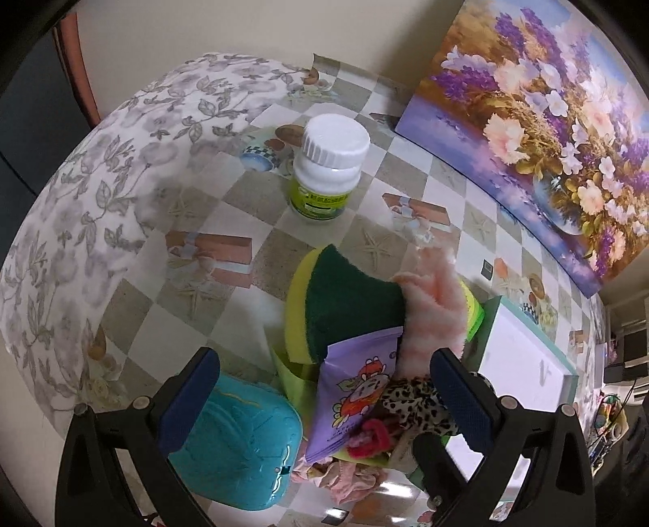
> How distant is point (127, 285) from point (513, 258)? In cm, please.
roughly 50cm
> Distance of point (361, 193) relative to point (170, 421)? In cm, please.
It's about 28cm.
> Work out which of point (497, 186) and point (170, 421) is closer to the camera.
Pretty sure it's point (170, 421).
> In this picture, how far from the camera is point (469, 206)? In cm, please.
I'd estimate 31cm.
> Report the depth value at point (513, 258). In cm, please.
30cm, roughly.
> Point (127, 285) and point (345, 78): which one is nearer to the camera?
Point (127, 285) is closer.
